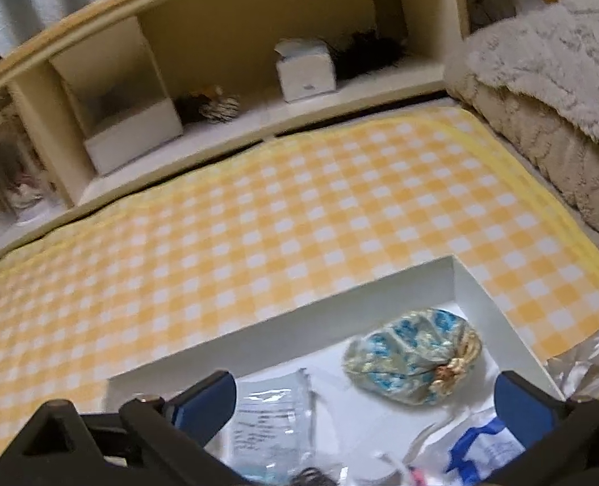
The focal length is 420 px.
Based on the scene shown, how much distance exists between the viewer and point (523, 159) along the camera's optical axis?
465 mm

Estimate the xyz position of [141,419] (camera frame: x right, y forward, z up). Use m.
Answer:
(-0.035, 0.079, -0.036)

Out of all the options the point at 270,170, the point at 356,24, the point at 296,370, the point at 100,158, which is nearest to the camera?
the point at 296,370

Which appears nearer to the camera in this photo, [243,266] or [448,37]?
[243,266]

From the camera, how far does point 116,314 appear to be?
17.87 inches

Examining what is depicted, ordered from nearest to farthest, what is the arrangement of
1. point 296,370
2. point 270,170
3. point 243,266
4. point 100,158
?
point 296,370 < point 243,266 < point 270,170 < point 100,158

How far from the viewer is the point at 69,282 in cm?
52.8

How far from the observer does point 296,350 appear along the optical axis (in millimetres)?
341

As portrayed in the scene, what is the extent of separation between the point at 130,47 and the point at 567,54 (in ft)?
2.207

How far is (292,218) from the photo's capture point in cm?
48.5

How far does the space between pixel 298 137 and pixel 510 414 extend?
0.558 metres

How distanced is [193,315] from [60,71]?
516 millimetres

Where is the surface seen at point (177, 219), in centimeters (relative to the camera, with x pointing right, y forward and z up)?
(-16.5, 55.3, 3.3)

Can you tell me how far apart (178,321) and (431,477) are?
0.966ft

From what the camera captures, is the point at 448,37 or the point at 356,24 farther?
the point at 356,24

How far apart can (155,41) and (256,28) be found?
0.200 metres

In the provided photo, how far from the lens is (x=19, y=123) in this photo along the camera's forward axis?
0.602 meters

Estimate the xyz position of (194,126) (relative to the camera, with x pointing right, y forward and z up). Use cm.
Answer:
(-19.8, 74.4, 21.3)

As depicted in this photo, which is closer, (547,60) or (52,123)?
(547,60)

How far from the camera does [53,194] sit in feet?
2.259

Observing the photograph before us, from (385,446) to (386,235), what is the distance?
22.6 cm

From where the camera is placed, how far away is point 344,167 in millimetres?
532

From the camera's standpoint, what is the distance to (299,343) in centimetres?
33.9
